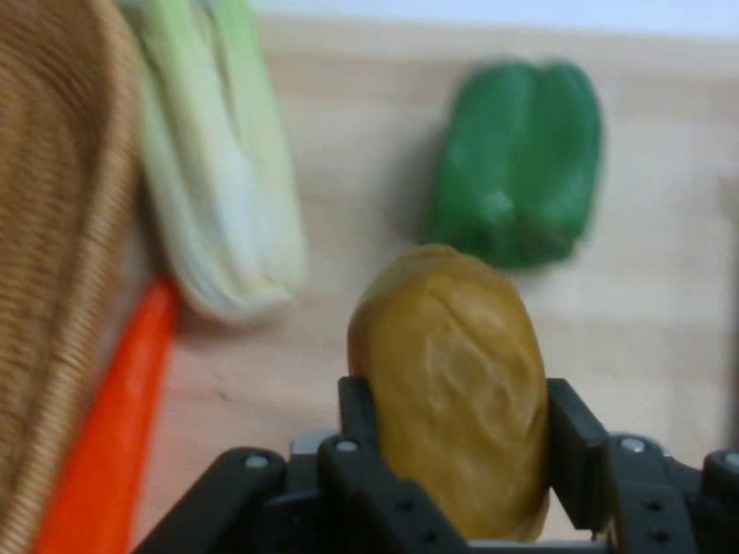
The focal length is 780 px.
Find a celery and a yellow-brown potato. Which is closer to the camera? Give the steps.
Celery: pixel (220, 186), depth ≈ 31.0 cm
Yellow-brown potato: pixel (453, 381), depth ≈ 16.6 cm
Depths: 16.6 < 31.0
Answer: yellow-brown potato
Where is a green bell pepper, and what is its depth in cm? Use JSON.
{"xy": [518, 160], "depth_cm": 29.0}
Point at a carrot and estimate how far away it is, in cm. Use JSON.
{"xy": [108, 448], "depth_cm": 30.1}
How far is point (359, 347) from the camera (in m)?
0.183
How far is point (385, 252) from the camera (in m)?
0.340
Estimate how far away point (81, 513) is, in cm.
29.4
